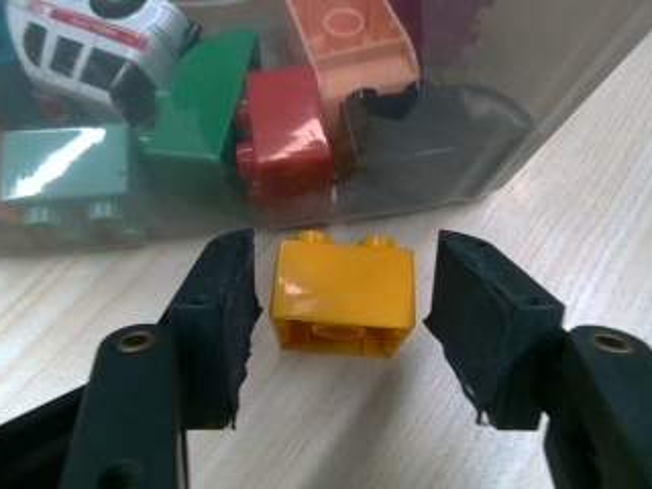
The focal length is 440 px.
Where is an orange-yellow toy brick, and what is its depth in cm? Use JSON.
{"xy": [343, 284], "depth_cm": 10.1}
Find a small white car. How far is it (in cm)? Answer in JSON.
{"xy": [100, 47], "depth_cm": 6.7}
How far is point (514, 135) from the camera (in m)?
0.11
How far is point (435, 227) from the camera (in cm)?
14.0
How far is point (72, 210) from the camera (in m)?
0.11
